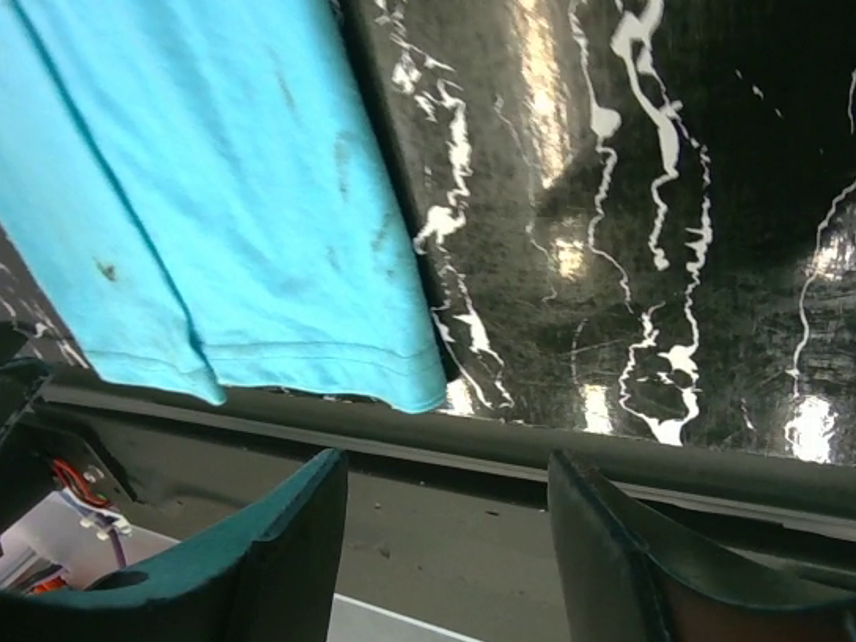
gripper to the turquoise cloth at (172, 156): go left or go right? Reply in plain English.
Hmm, left.

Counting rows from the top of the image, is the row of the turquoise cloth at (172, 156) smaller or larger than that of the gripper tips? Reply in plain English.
The row number is smaller for the turquoise cloth at (172, 156).

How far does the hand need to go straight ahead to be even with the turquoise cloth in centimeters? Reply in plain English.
About 11.5 cm.

